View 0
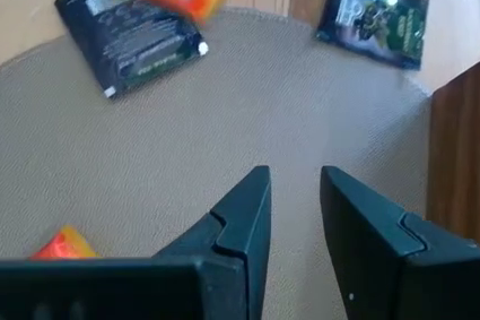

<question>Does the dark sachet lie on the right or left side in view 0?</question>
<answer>right</answer>
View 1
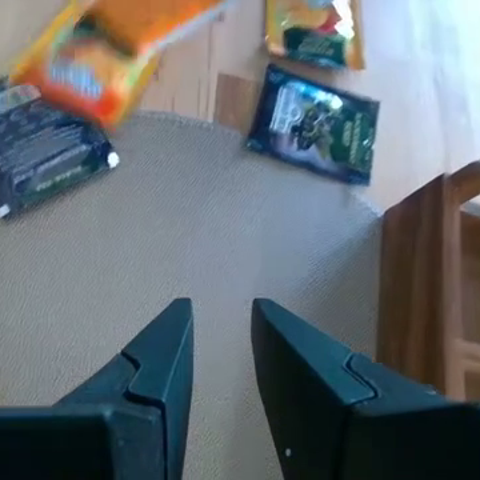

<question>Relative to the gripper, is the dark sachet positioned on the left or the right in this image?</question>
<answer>right</answer>
